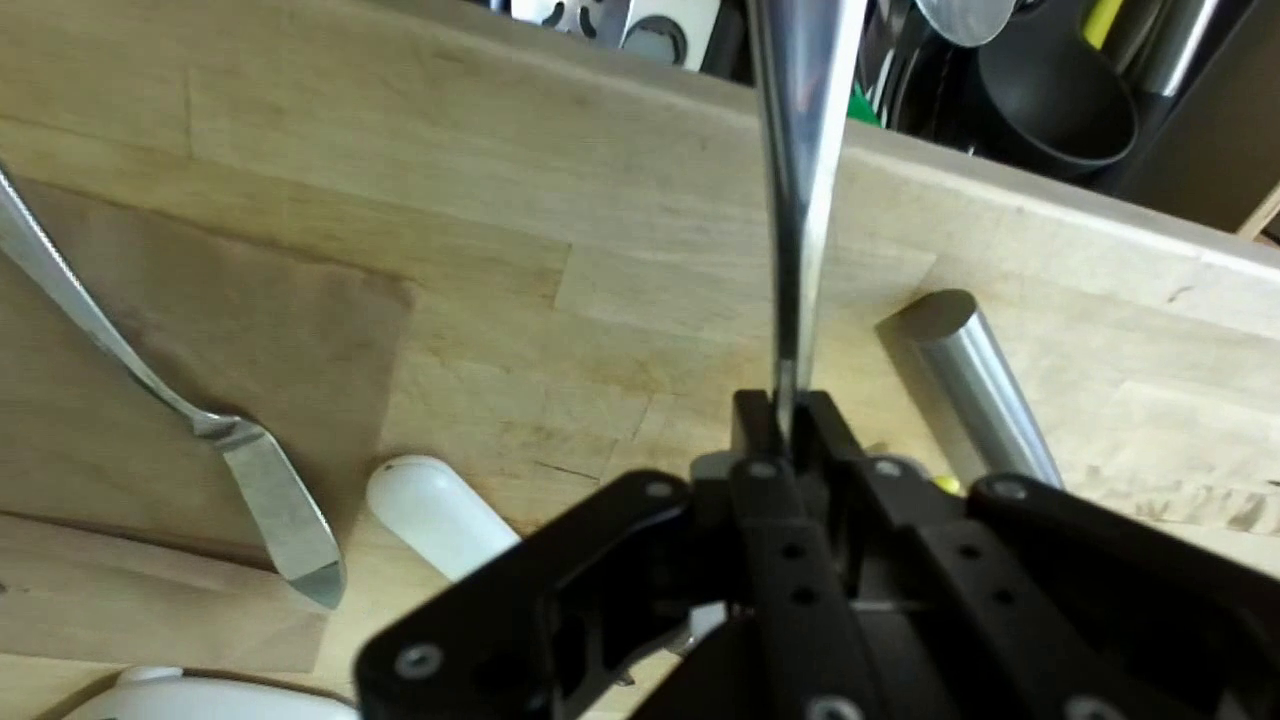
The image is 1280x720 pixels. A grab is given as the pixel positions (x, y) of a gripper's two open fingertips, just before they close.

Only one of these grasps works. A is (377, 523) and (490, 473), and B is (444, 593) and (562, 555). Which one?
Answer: A

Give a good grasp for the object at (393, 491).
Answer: [[374, 527], [499, 475]]

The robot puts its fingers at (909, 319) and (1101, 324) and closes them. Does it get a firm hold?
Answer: No

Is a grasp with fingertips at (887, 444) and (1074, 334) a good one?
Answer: Yes

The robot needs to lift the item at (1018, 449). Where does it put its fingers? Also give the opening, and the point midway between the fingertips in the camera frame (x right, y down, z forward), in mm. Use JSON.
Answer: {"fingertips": [[910, 412], [1035, 349]], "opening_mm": 43, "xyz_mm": [107, 6, 242]}

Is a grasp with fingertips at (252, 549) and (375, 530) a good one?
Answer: Yes

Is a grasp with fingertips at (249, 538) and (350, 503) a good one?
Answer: Yes

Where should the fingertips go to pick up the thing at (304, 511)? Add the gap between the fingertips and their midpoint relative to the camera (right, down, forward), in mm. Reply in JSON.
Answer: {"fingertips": [[229, 538], [387, 540]], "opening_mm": 51, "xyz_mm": [-116, 61, 253]}

